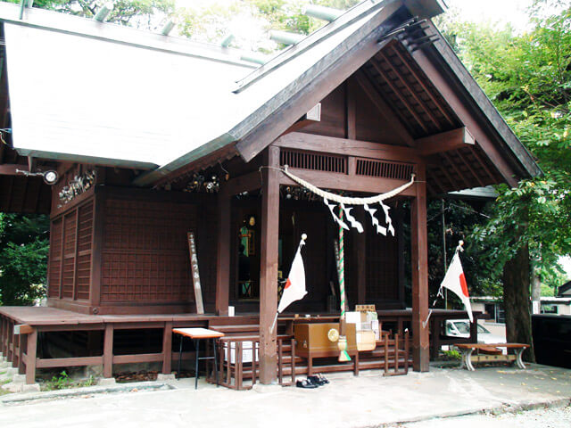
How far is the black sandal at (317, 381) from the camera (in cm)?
782.0
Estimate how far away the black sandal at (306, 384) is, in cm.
771.5
